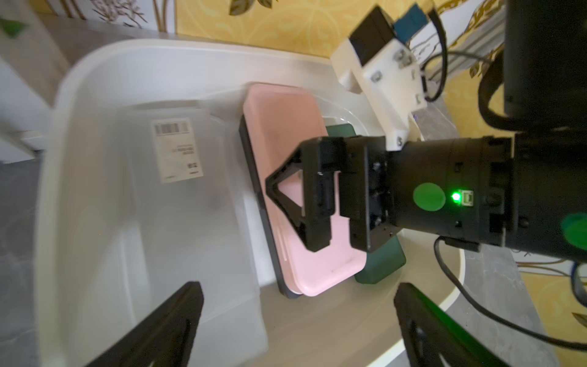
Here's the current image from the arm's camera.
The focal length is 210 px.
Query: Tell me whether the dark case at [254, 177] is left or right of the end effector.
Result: left
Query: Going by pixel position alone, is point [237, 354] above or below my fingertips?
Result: below
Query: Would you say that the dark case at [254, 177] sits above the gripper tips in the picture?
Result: yes
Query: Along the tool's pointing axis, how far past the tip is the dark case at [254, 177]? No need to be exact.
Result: 139 mm
